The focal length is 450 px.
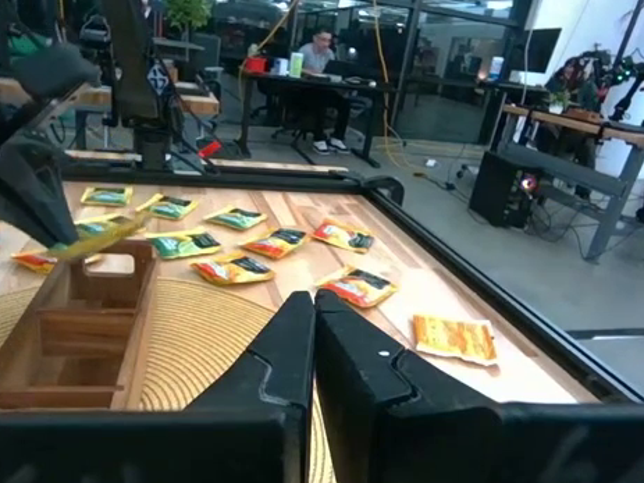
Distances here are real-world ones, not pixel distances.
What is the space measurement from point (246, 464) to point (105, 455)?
11 millimetres

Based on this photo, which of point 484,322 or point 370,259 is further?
point 370,259

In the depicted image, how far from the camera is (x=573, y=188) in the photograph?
11.092 feet

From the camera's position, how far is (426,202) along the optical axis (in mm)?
3698

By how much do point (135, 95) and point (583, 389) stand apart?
62.4 cm

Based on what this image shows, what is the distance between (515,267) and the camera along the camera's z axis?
274.9 cm

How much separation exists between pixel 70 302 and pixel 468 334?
1.176 ft

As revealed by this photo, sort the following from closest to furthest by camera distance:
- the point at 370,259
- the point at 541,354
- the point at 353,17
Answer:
the point at 541,354, the point at 370,259, the point at 353,17

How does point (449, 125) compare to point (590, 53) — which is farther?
point (449, 125)

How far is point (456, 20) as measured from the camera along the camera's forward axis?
14.197 ft

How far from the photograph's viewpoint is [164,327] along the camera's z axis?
1.207 feet

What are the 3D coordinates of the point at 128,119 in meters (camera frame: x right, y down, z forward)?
(-0.291, -0.184, 0.651)

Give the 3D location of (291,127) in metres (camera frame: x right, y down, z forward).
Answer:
(-0.300, -1.081, 4.268)

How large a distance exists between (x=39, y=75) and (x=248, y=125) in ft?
12.624

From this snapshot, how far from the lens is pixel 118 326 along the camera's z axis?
0.995 feet

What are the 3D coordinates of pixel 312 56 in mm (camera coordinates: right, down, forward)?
(-86, -1477, 3605)

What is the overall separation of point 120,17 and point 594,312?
99.66 inches

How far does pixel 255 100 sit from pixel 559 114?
253.5cm

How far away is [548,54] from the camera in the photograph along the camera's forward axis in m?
3.641

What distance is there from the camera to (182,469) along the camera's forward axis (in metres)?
0.033

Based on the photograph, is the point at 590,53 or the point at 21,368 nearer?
the point at 21,368

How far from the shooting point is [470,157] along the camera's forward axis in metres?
4.650

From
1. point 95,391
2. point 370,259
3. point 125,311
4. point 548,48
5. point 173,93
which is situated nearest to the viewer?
point 95,391
